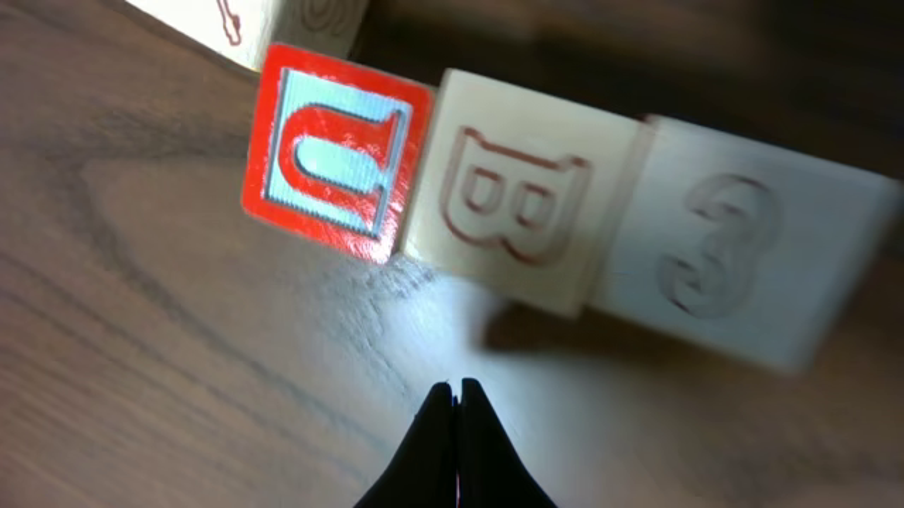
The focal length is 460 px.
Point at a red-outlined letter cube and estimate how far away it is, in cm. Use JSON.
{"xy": [343, 113], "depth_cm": 7.1}
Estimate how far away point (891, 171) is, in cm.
7.9
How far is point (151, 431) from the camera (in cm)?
14.6
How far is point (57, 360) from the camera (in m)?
0.149
